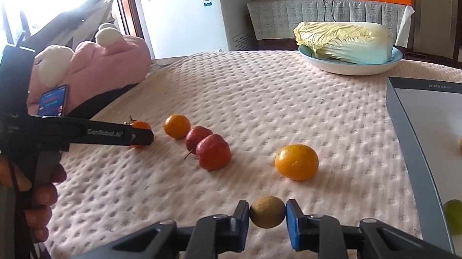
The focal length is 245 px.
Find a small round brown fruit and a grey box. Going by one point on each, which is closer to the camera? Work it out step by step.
Small round brown fruit: at (267, 211), depth ~ 13.1 cm
Grey box: at (406, 142), depth ~ 20.4 cm
Depths: 13.1 < 20.4
Closer to the camera: small round brown fruit
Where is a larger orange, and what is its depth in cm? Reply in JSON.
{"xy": [296, 162], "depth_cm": 20.2}
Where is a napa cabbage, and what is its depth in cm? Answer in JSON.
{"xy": [343, 40], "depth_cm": 38.7}
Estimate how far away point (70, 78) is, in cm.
36.6
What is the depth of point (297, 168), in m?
0.203
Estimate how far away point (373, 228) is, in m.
0.081
